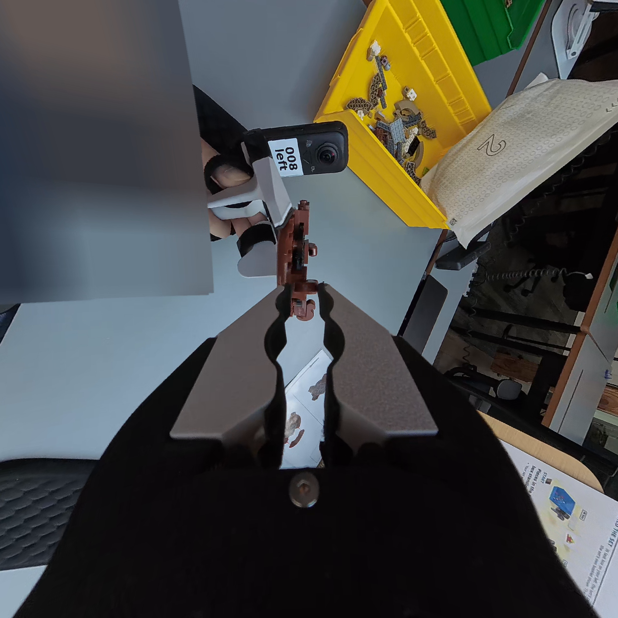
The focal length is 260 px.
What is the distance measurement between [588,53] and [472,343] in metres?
2.483

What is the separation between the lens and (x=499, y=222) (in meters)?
2.091

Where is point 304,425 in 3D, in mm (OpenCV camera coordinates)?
(-8, 224, 498)

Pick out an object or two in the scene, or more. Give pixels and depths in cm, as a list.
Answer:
- padded paper bag (521, 150): 38.4 cm
- grey table (110, 368): 32.8 cm
- yellow bin (374, 173): 42.3 cm

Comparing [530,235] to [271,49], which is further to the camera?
[530,235]

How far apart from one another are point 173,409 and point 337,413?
0.044 meters

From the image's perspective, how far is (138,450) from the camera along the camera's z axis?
60mm

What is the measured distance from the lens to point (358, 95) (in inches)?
16.77

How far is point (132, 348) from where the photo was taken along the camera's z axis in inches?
13.22

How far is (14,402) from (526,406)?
1.918 meters

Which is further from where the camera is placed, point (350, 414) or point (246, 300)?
point (246, 300)

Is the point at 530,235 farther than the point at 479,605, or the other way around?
the point at 530,235

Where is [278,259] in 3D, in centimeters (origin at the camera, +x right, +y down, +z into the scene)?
(-1.9, -3.0, 16.0)

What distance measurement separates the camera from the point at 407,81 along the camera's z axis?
1.487 ft

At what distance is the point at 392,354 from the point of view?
0.087 m

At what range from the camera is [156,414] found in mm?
69

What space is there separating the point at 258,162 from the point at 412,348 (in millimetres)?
162

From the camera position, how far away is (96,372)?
32.2cm
